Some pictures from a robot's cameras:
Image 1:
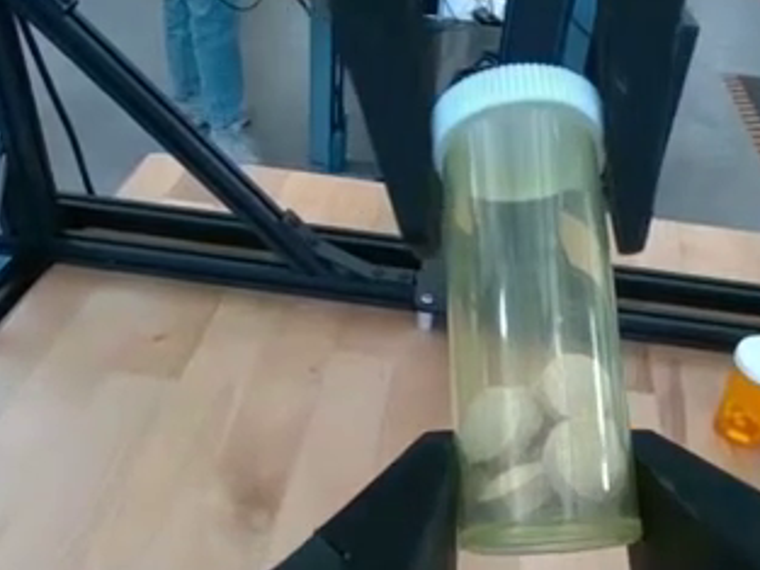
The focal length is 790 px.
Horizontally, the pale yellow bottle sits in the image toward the right.
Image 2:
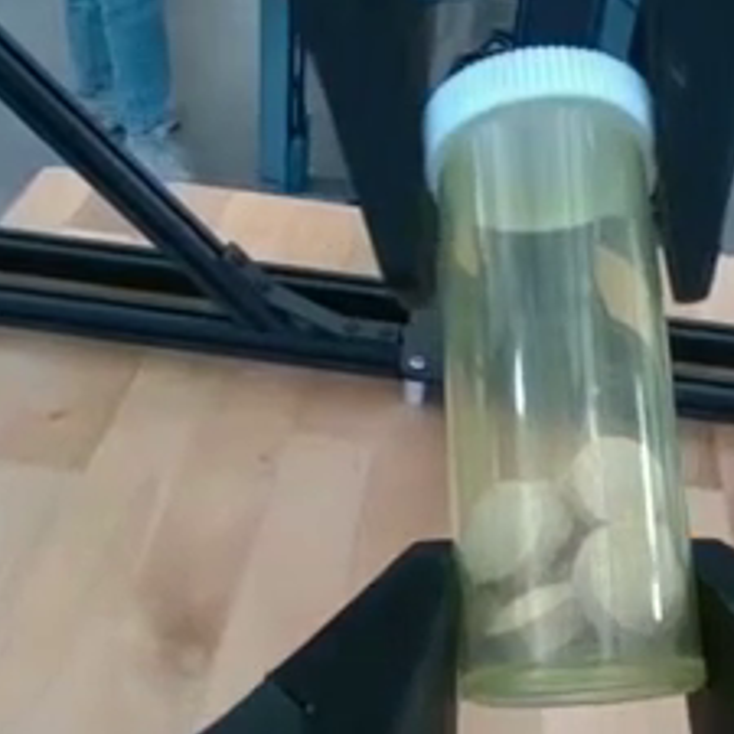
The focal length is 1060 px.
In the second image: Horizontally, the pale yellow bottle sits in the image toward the right.
